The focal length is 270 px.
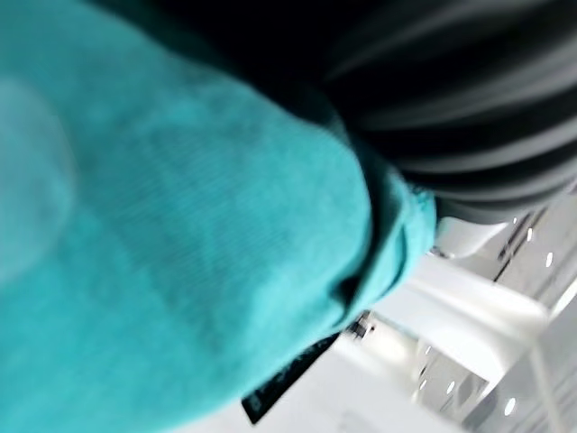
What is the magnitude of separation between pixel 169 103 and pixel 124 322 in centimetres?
3.9

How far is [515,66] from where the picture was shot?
0.180 ft

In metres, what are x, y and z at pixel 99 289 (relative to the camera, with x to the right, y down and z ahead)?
(-0.033, 0.011, 0.046)

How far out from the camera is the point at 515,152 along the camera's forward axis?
0.069 metres

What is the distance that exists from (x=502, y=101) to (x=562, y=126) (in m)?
0.017

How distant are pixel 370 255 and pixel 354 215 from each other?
14 mm

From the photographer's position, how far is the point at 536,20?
0.159 feet

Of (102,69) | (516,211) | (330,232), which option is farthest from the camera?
(516,211)

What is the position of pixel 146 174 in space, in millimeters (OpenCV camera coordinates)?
(-26, -9, 47)

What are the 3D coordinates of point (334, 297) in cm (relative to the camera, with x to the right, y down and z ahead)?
(1.0, 2.0, 7.4)

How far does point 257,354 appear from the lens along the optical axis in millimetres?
61

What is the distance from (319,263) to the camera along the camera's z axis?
6.7 cm

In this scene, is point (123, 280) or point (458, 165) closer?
point (123, 280)

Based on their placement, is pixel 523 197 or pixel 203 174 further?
pixel 523 197

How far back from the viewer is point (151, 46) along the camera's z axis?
0.049 m

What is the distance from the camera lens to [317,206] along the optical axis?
0.206ft

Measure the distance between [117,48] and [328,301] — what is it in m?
0.069

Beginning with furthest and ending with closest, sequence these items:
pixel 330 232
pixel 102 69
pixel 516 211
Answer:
pixel 516 211 > pixel 330 232 > pixel 102 69

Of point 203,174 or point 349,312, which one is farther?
point 349,312

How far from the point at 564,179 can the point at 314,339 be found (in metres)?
0.085

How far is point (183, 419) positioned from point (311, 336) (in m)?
0.034

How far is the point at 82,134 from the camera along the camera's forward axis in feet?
0.147

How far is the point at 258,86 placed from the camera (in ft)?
0.199
